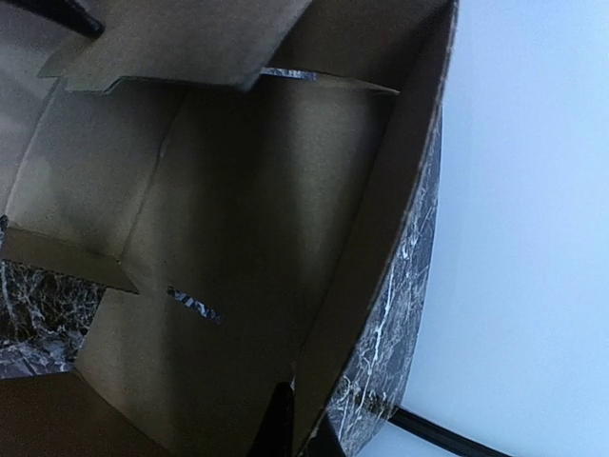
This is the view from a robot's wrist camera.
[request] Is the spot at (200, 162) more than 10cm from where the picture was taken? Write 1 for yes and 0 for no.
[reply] 1
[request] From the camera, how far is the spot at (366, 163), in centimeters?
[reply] about 11.8cm
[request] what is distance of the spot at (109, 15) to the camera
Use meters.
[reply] about 0.065m
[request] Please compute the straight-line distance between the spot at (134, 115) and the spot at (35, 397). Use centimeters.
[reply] about 12.7cm
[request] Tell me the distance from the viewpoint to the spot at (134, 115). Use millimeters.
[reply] about 121mm
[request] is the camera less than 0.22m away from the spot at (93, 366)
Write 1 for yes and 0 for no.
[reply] 1
